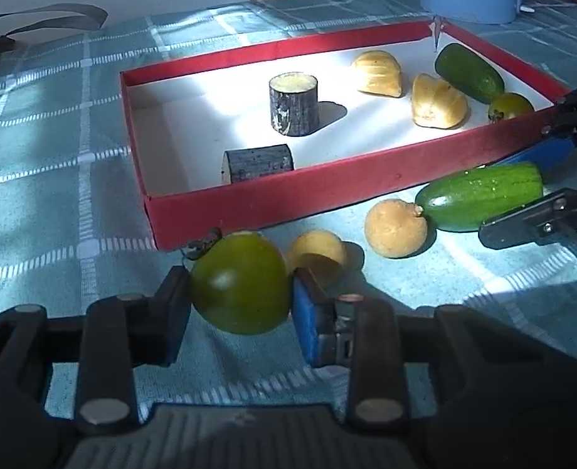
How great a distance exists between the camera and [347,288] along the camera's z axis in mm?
214

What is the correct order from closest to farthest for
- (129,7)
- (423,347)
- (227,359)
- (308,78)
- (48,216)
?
(423,347) < (227,359) < (48,216) < (308,78) < (129,7)

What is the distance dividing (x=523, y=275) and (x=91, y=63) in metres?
0.45

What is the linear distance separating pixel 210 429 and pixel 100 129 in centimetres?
32.4

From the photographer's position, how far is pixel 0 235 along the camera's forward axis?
0.24 m

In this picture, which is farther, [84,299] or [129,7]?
[129,7]

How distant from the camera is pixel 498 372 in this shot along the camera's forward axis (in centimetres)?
7.2

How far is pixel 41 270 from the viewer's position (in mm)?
217

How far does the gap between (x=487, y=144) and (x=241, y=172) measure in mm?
155

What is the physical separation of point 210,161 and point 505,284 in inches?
7.49

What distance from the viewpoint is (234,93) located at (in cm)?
36.2

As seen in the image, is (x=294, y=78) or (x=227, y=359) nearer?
(x=227, y=359)

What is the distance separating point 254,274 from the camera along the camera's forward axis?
13.9cm

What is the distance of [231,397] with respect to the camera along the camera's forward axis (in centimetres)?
16.9

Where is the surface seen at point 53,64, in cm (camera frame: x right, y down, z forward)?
(-26.8, -18.9, 46.1)

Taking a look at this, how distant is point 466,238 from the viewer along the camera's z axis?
0.774 ft

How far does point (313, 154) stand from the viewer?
0.30m

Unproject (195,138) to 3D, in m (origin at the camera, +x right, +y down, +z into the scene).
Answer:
(-0.064, -0.066, 0.314)

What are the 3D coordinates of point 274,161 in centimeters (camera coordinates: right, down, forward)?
(-0.7, -3.7, 23.3)

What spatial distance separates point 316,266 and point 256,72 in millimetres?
233

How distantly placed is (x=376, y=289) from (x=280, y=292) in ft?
0.27

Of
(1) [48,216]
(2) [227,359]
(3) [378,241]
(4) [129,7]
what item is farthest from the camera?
(4) [129,7]
